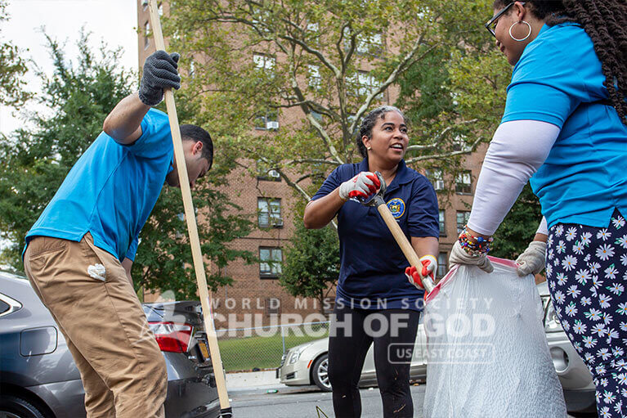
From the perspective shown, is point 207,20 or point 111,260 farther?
point 207,20

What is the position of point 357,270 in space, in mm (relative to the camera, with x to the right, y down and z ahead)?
(256, 356, 3293)

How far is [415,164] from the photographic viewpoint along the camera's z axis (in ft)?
62.6

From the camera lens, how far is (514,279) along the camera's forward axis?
2.51 m

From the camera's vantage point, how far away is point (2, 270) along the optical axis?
14.8 feet

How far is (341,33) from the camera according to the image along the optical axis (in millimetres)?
16469

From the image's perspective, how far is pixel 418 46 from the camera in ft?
55.9

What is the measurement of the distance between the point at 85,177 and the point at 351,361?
176cm

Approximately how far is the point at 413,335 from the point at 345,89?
15.8m

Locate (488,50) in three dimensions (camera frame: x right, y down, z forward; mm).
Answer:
(5748, -5211, 18625)

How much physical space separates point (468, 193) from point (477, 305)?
32352 millimetres

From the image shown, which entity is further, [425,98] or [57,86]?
[425,98]

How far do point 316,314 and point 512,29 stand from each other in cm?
2659

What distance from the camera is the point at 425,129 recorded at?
18.7 m

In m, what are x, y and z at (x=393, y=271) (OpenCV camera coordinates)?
(0.46, 0.35, 3.23)

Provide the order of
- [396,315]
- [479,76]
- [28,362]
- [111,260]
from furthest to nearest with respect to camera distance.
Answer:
[479,76] → [28,362] → [396,315] → [111,260]

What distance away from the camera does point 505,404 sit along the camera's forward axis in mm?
2168

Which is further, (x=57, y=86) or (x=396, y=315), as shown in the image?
(x=57, y=86)

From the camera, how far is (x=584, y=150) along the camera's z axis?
191 centimetres

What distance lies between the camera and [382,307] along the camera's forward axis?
3168mm

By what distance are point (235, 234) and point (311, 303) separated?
13.7 m

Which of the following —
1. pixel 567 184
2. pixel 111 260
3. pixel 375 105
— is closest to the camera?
pixel 567 184

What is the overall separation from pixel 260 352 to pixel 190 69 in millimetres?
9392
